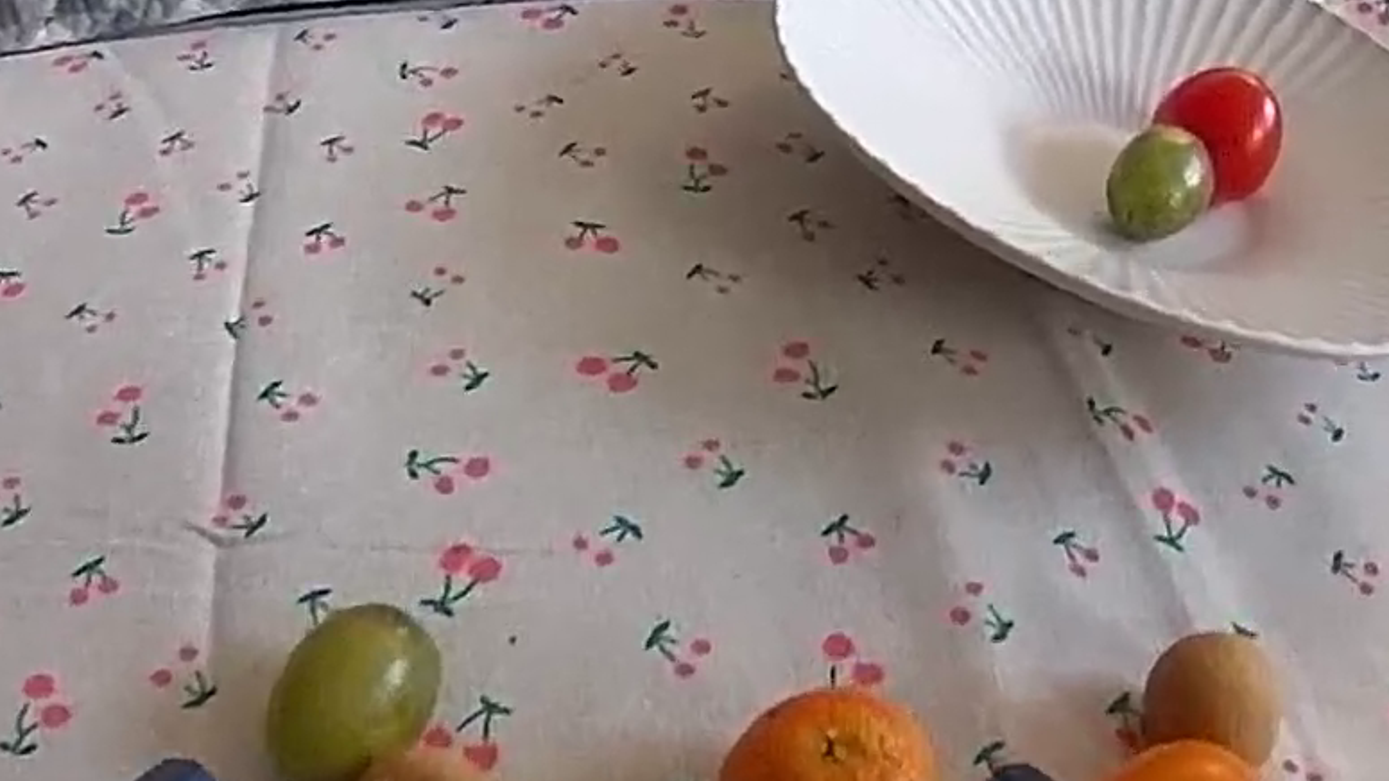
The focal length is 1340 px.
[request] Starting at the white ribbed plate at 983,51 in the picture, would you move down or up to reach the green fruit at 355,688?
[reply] down
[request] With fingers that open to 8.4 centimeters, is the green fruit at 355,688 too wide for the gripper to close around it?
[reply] no
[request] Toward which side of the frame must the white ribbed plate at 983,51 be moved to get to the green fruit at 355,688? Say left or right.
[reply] left
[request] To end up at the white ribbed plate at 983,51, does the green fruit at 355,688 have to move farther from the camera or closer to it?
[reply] farther
